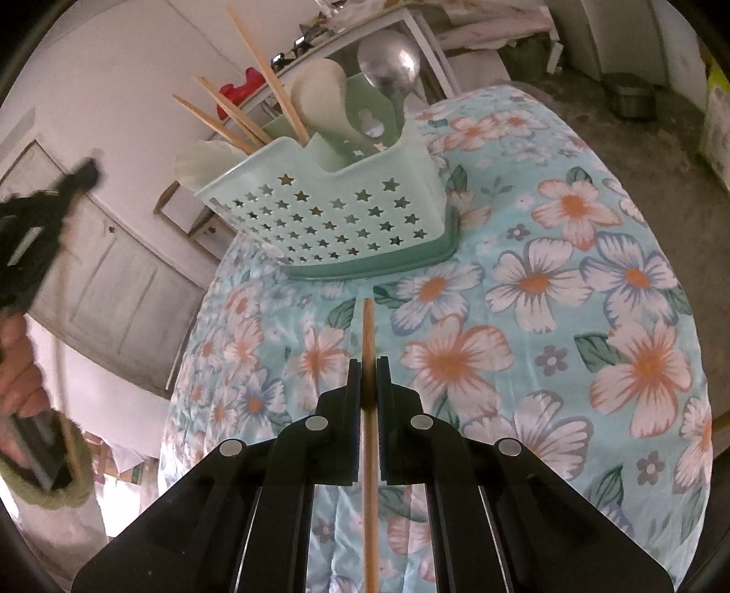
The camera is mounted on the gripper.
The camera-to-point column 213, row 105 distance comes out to 1543 mm.
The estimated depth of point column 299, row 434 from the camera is 72 mm.
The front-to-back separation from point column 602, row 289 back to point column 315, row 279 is 140 mm.
